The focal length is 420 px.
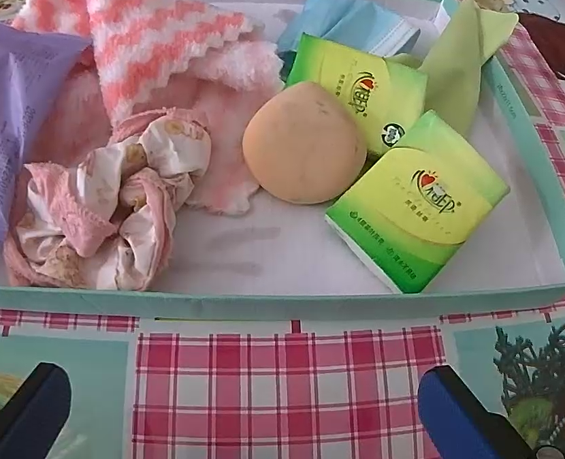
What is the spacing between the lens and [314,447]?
137 mm

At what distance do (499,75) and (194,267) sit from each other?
0.20 metres

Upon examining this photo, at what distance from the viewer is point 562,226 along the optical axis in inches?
6.57

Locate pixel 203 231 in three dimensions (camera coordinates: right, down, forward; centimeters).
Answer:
(-3.3, 0.1, 17.4)

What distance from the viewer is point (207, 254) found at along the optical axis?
17.0 cm

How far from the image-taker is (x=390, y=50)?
224 mm

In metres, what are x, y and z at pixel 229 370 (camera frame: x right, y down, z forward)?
(-0.019, 0.052, 0.149)

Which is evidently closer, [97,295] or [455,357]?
[97,295]

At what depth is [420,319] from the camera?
165 mm

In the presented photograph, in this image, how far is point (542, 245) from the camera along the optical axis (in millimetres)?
182

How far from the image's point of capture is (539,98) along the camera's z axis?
0.824ft

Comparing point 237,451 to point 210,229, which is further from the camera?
point 210,229

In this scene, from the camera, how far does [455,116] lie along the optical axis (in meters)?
0.20

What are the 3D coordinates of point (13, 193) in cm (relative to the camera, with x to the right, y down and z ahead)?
(-11.1, -1.6, 14.7)

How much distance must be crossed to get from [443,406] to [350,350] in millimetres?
67

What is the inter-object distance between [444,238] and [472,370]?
0.06m

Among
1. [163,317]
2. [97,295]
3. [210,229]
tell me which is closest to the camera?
[97,295]

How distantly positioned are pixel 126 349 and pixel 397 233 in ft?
0.36

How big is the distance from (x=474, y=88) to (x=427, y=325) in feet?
0.44

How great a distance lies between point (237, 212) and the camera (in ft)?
0.58

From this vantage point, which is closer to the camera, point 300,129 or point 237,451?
point 237,451

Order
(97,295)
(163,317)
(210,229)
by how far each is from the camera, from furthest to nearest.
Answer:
(210,229) > (163,317) > (97,295)

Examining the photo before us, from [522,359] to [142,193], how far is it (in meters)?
0.18
